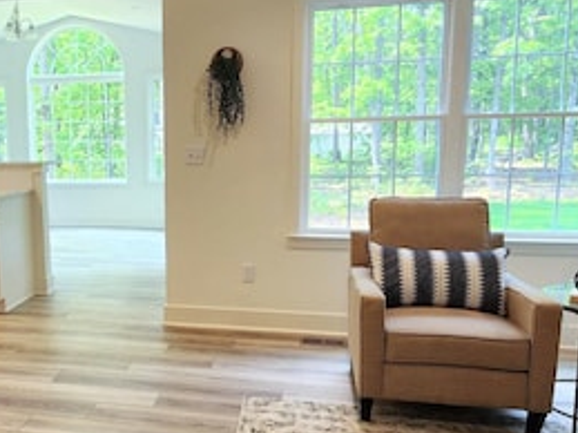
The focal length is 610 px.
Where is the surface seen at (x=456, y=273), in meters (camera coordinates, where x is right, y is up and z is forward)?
(0.76, -0.28, 3.20)

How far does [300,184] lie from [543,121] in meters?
1.44

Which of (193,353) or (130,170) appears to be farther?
(130,170)

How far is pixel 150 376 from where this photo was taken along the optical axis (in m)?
3.27

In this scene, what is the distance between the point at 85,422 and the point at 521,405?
1.90 meters

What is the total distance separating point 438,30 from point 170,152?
1.80 m

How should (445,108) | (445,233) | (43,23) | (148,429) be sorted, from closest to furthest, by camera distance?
(148,429), (445,233), (445,108), (43,23)

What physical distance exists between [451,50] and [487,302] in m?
1.62

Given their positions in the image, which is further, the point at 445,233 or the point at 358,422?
the point at 445,233

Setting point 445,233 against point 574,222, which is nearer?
point 445,233

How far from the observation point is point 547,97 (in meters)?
4.03

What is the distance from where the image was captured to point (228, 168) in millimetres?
4036

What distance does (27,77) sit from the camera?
8.38 meters

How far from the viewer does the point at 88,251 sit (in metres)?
6.76

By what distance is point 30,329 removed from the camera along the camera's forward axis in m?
3.92

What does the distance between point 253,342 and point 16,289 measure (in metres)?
1.99

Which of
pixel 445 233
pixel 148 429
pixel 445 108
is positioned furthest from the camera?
pixel 445 108

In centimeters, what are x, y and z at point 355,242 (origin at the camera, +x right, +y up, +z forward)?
(32, -14, 344)

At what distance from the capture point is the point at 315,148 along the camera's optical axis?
4.13 metres

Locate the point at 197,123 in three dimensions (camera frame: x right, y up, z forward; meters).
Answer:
(-0.63, 0.61, 3.99)

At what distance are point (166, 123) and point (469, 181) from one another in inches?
76.4

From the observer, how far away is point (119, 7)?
7245mm

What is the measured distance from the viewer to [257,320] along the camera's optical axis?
4.17 metres
